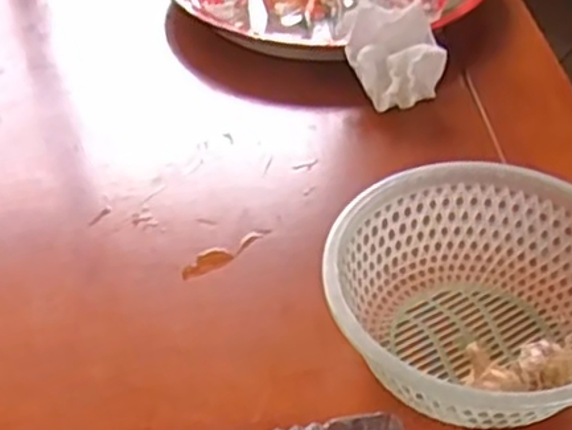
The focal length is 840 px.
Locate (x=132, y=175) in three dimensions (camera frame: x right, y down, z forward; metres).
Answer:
(-0.111, -0.026, 0.632)

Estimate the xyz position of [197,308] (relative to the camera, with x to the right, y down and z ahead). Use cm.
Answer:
(-5.6, 6.2, 53.6)

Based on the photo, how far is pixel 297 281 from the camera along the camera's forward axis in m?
0.550

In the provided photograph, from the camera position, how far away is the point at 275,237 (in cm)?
58.2

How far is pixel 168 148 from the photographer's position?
25.75 inches

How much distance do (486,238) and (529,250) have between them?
2.8cm

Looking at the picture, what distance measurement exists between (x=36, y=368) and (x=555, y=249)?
32.7cm

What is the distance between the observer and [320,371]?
495 mm

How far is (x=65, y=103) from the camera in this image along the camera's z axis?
70.1 centimetres

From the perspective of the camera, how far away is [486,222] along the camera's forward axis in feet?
1.770

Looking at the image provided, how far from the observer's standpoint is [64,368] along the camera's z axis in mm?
504

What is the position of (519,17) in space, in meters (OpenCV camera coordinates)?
(0.214, -0.174, 0.790)

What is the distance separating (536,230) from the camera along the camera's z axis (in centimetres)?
52.8

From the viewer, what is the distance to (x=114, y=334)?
0.522 metres
